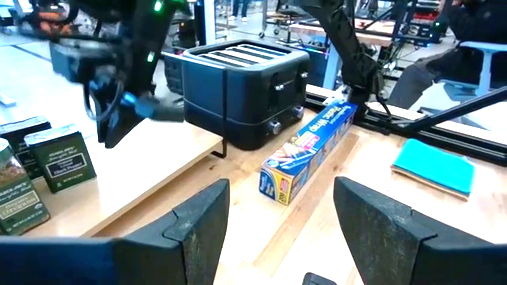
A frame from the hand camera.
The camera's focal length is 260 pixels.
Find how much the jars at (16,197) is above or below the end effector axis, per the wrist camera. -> Just 0.092 m down.
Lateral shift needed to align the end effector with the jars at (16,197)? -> Should be 0.269 m left.
